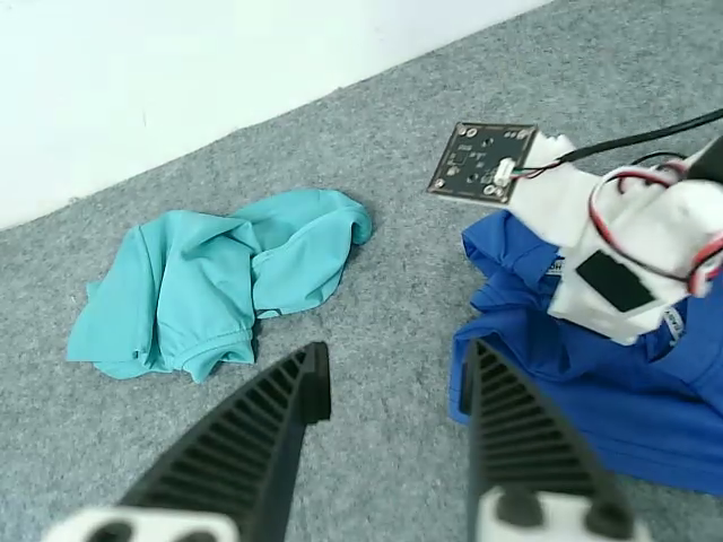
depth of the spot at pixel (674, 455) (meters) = 0.276
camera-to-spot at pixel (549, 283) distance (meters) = 0.314
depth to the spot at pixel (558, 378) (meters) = 0.300
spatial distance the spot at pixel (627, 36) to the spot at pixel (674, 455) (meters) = 0.330
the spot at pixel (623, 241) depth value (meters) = 0.199
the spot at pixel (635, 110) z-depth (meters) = 0.388
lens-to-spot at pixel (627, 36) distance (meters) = 0.419
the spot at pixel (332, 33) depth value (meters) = 0.437
